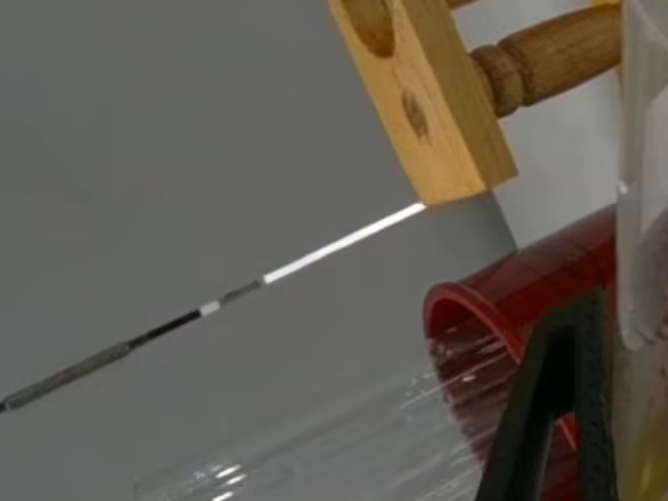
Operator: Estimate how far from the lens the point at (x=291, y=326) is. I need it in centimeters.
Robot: 41.8
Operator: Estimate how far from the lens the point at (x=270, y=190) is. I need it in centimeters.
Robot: 41.7
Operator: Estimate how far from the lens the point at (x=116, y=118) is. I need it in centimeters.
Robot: 40.5
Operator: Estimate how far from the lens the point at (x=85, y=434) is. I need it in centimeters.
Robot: 40.1
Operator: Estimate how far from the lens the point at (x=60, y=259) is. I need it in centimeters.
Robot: 40.0
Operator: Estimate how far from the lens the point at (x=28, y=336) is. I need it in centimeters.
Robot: 39.7
